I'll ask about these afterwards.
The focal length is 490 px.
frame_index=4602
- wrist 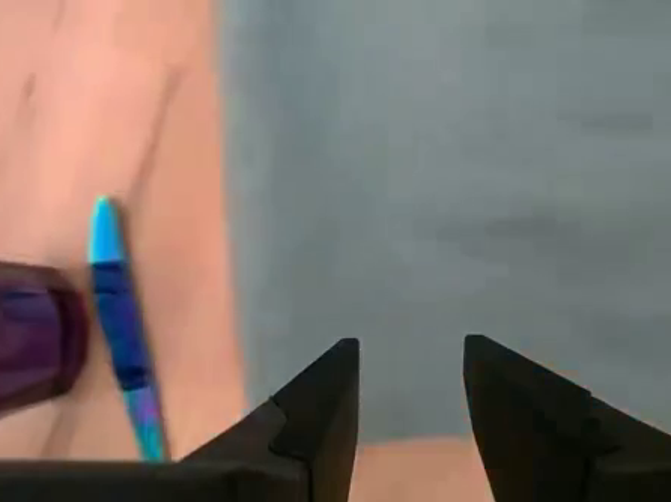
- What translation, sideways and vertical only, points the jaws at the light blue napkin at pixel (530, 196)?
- Right: 3.9 centimetres, up: 2.7 centimetres
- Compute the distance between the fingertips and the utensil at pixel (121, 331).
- 14.4 centimetres
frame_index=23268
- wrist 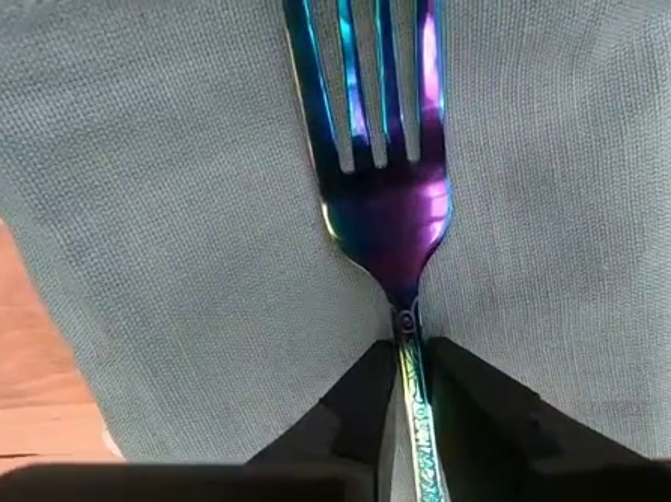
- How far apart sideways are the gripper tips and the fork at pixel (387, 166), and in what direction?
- Left: 0.6 centimetres
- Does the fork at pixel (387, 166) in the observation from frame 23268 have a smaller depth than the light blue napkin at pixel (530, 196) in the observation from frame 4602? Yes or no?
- Yes
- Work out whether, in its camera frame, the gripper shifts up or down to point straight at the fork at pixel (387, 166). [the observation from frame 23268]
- Up
